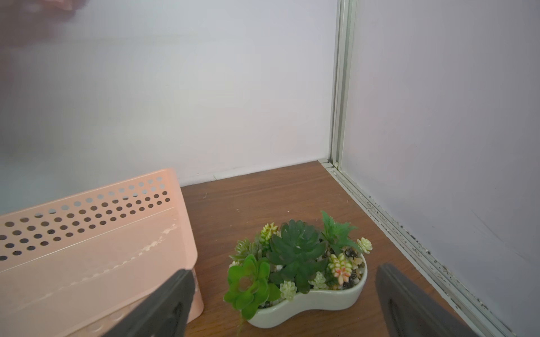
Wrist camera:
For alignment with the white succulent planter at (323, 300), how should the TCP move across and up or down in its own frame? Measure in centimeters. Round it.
5 centimeters right, then 12 centimeters down
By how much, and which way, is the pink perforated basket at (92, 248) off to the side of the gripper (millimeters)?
319 millimeters left
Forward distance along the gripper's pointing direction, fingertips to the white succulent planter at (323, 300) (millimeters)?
~61 millimeters
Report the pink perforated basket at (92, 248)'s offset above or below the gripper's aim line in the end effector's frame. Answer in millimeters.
175 millimeters down
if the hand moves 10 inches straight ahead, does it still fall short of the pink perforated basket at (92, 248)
no
